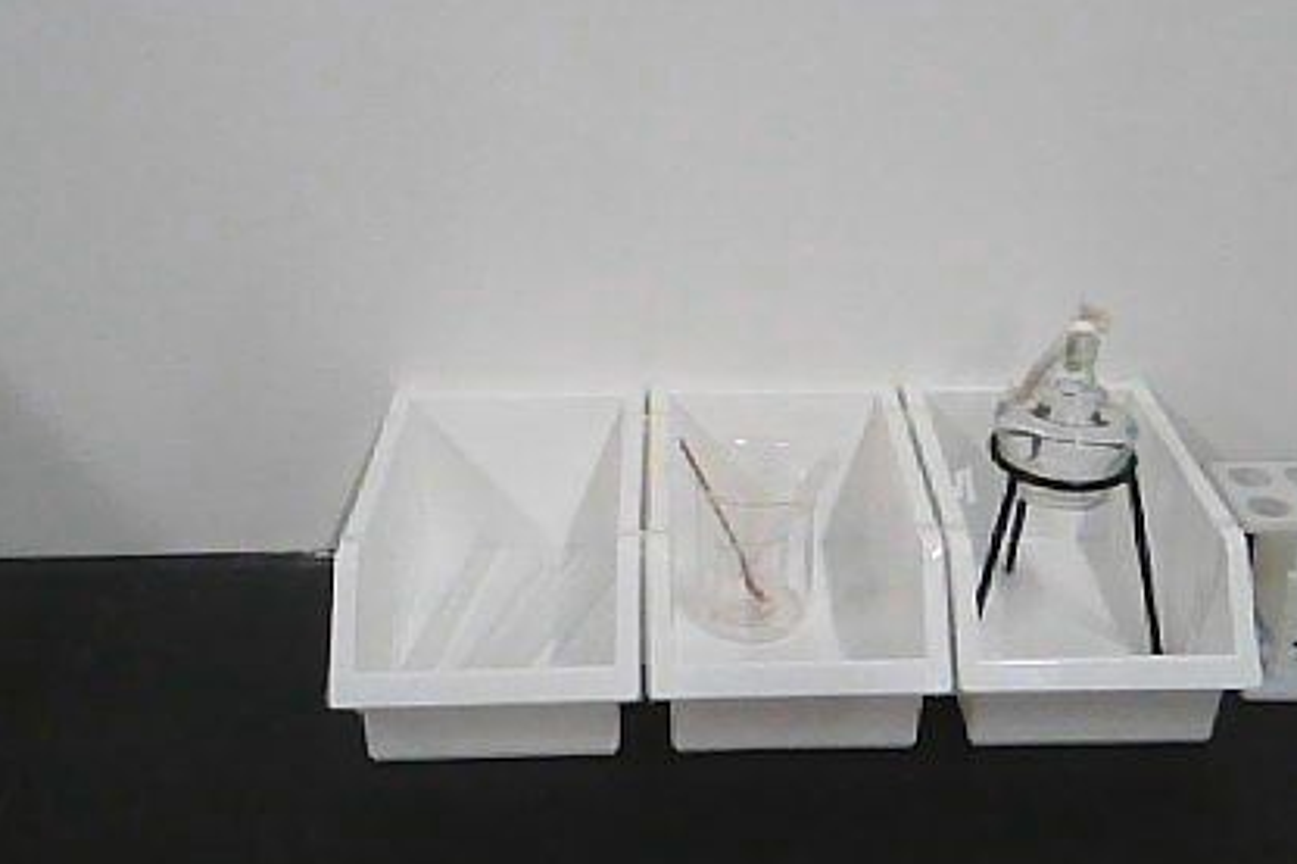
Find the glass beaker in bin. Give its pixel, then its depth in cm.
(756, 503), 96.9 cm
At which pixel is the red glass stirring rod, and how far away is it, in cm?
(752, 584), 92.8 cm
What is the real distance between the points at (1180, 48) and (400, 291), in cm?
47.9
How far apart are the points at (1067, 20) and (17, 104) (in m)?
0.600
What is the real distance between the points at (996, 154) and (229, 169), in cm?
44.7
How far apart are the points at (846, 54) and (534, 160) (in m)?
0.190
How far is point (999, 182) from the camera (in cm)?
90.7
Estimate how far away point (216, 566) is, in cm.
98.8
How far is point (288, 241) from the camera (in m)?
0.906
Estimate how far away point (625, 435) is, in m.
0.939
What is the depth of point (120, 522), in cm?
98.4
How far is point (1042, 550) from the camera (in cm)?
98.6
